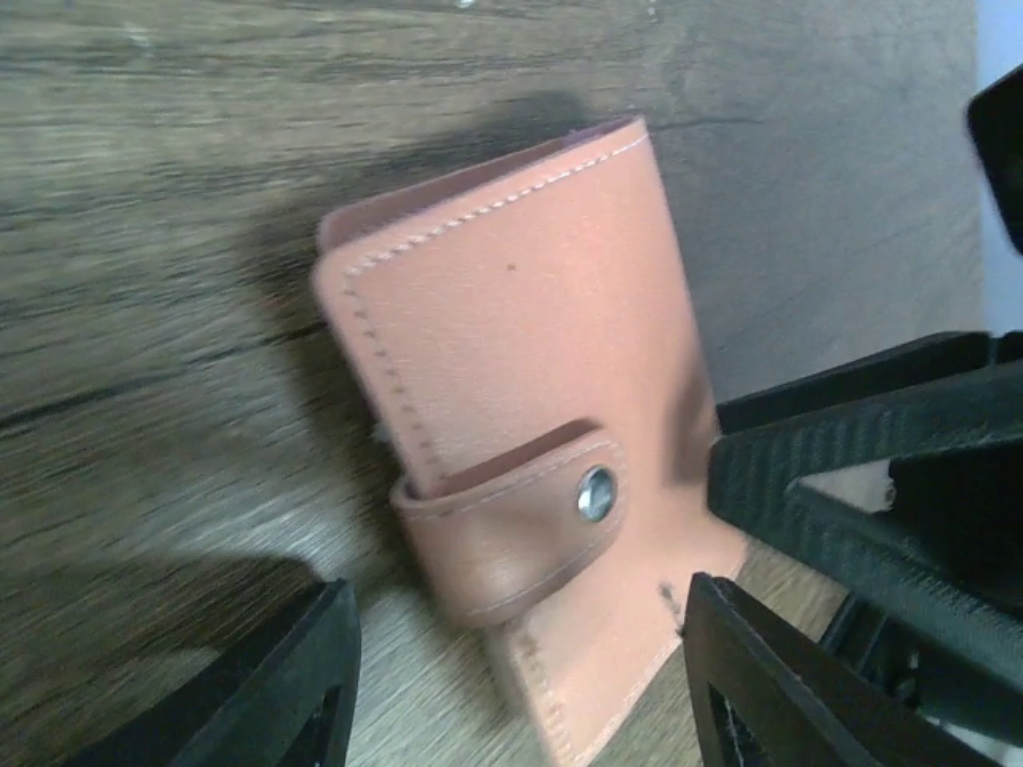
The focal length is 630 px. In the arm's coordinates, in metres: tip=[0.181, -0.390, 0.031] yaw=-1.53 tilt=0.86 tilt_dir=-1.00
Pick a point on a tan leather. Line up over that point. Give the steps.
Tan leather: at (502, 296)
Spot straight below the gripper: (509, 612)
Gap right in the picture ~ 0.001 m
Gap up in the picture ~ 0.049 m
Picture right, in the arm's axes = (cos(yaw), sin(yaw)) = (cos(-1.53), sin(-1.53)) = (0.041, -0.999)
Picture up, in the arm's axes = (-sin(yaw), cos(yaw)) = (0.999, 0.041)
Move = gap right * picture right + gap up * picture up = 0.001 * (0.041, -0.999) + 0.049 * (0.999, 0.041) = (0.049, 0.001) m
Target = tip + move = (0.181, -0.390) + (0.049, 0.001) = (0.230, -0.389) m
Length of the move = sqrt(0.049**2 + 0.001**2) = 0.049 m
Lined up to begin with (within 0.02 m)? 0.049 >= 0.02, so no
